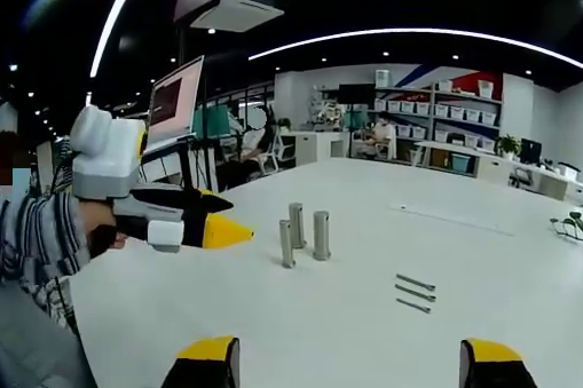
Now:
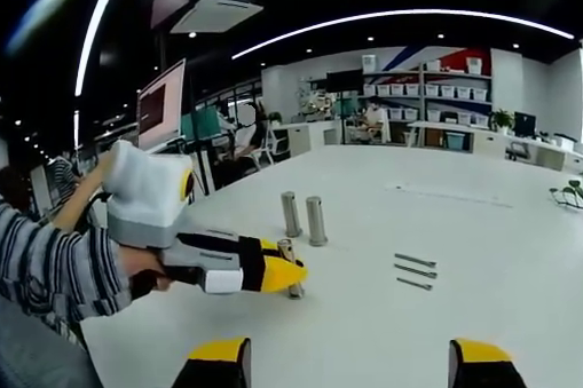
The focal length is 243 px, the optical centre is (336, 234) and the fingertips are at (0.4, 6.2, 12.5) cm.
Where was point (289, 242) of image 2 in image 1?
[292, 252]
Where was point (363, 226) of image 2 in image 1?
[367, 243]
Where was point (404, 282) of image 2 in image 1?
[403, 303]
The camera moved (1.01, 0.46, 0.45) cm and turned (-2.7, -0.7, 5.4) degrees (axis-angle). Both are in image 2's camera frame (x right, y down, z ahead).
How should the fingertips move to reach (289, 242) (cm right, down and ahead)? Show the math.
Match in image 1: (292, 252)
Lens distortion: small
Without the rotation = (292, 252) rotated by (2.7, 0.7, -5.4) degrees = (297, 244)
Disparity in x = 297 - 289 = 8 px, too small to triangulate
Depth by eye ≈ 21.6 cm
Right of the camera = (x - centre x) × depth / focal length = (289 - 336) × 21.6 / 243 = -4.2 cm
Down from the camera = (y - centre y) × depth / focal length = (242 - 234) × 21.6 / 243 = 0.7 cm
Offset = (right, down, depth) - fingertips = (-4.2, 0.7, 21.6) - (0.4, 6.2, 12.5) = (-4.6, -5.5, 9.1) cm
Between the fingers? no
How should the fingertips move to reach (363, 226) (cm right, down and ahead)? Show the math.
Match in image 1: (367, 243)
Lens distortion: small
Without the rotation = (367, 243) rotated by (2.7, 0.7, -5.4) degrees = (370, 228)
Disparity in x = 370 - 363 = 7 px, too small to triangulate
Depth by eye ≈ 36.8 cm
Right of the camera = (x - centre x) × depth / focal length = (363 - 336) × 36.8 / 243 = 4.1 cm
Down from the camera = (y - centre y) × depth / focal length = (226 - 234) × 36.8 / 243 = -1.2 cm
Offset = (right, down, depth) - fingertips = (4.1, -1.2, 36.8) - (0.4, 6.2, 12.5) = (3.7, -7.4, 24.3) cm
Between the fingers? no
